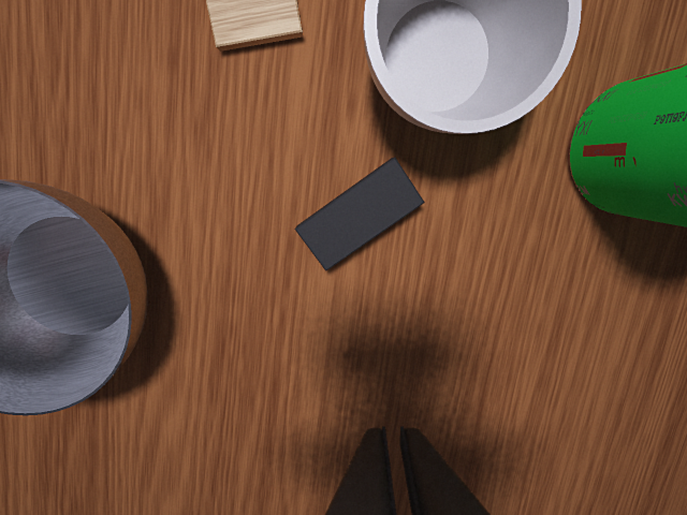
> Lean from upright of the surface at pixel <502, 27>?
15°
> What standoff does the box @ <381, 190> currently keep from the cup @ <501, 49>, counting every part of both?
2.0 cm
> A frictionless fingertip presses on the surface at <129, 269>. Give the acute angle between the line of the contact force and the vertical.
87°
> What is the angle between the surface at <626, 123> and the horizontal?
90°
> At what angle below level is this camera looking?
77°
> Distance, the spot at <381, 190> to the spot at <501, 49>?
9.1 cm
